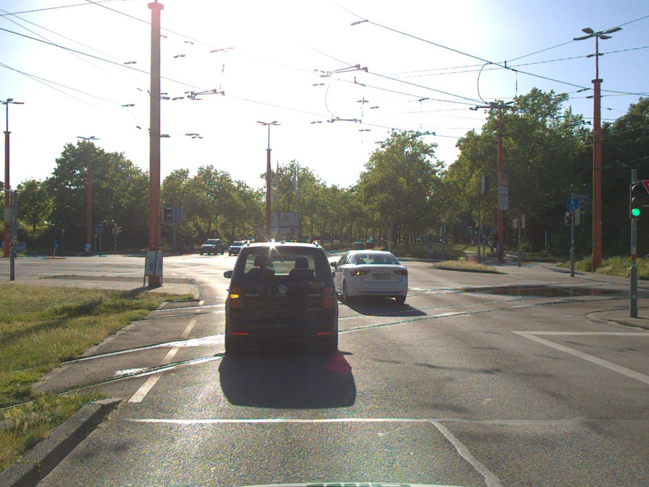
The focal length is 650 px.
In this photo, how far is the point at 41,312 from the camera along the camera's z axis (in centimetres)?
1453

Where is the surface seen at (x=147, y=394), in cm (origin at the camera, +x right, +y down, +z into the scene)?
(-186, 151, 691)

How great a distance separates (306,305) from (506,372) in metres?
2.77

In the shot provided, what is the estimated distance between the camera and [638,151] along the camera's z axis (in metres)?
53.6

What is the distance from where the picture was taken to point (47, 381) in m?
7.59

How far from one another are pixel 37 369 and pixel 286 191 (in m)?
69.3

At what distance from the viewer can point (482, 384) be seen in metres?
7.76

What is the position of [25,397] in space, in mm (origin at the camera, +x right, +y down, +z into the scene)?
(-3134, 1530, 6864)

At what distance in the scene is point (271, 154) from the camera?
6404 cm

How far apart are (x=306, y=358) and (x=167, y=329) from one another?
168 inches

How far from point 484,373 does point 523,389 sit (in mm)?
989

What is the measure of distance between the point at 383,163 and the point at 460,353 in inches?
2640

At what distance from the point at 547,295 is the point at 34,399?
18.9m

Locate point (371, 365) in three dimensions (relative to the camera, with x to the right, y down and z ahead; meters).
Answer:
(0.64, 1.58, 8.95)

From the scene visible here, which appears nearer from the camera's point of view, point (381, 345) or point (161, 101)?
point (381, 345)

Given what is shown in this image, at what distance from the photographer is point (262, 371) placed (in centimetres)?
844

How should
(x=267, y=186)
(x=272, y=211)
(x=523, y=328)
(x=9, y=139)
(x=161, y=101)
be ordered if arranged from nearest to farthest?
1. (x=523, y=328)
2. (x=161, y=101)
3. (x=9, y=139)
4. (x=267, y=186)
5. (x=272, y=211)

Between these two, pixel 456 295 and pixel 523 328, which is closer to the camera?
pixel 523 328

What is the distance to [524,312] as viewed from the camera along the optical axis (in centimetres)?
1704

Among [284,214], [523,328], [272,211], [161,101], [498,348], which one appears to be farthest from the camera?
[272,211]

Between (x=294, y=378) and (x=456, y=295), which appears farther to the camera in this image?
(x=456, y=295)

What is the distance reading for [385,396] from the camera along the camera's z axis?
23.3 ft

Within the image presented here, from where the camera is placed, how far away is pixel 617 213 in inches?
2228
